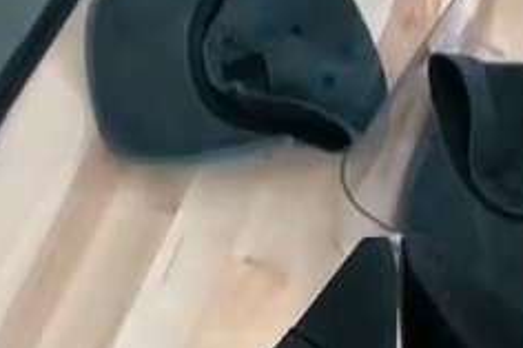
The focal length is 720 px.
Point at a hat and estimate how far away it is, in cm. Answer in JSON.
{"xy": [233, 54], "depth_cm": 56.0}
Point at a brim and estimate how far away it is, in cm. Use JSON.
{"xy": [158, 125], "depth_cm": 52.4}
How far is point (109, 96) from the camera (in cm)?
53.1
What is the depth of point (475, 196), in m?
0.529
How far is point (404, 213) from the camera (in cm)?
53.4
